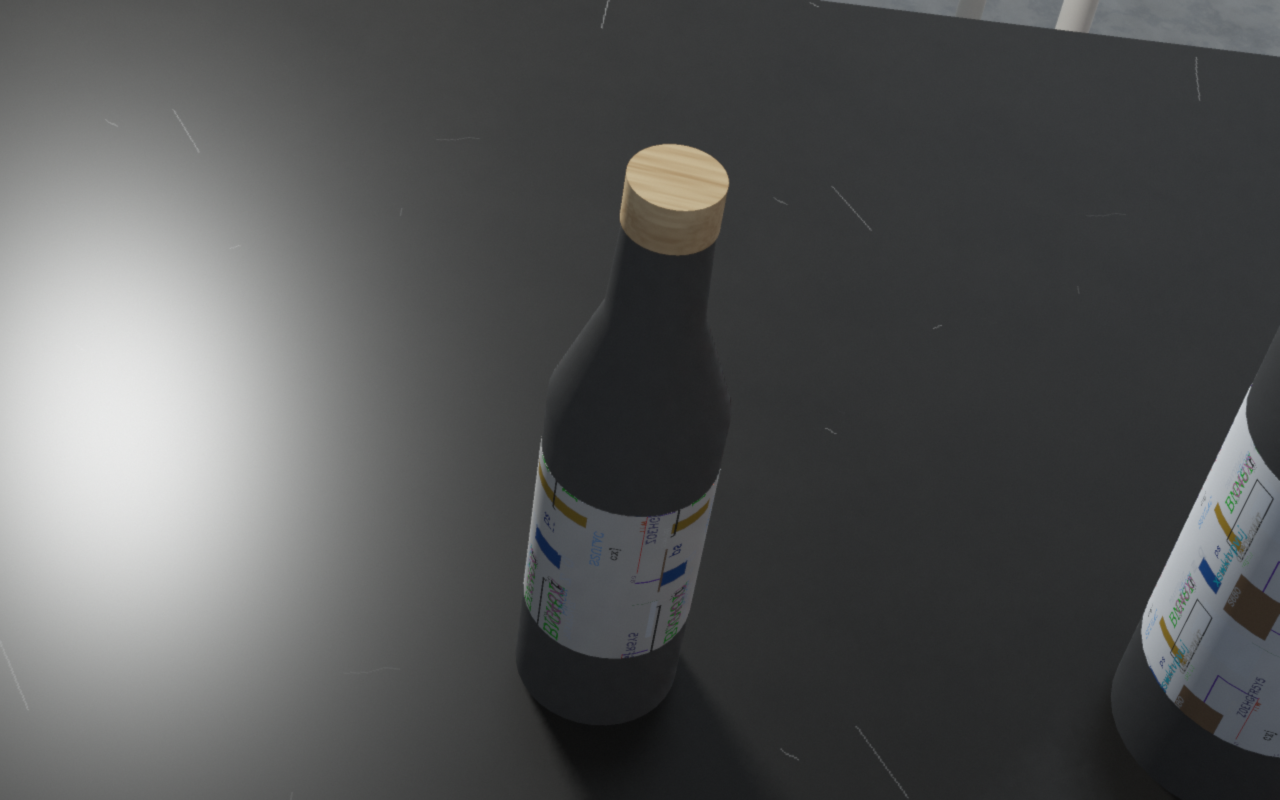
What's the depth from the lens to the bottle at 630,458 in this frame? approx. 63.1 centimetres
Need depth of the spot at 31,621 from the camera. approx. 73.3 centimetres
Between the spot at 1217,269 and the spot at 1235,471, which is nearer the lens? the spot at 1235,471
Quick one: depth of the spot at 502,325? approx. 86.9 centimetres
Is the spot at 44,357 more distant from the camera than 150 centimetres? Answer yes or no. no
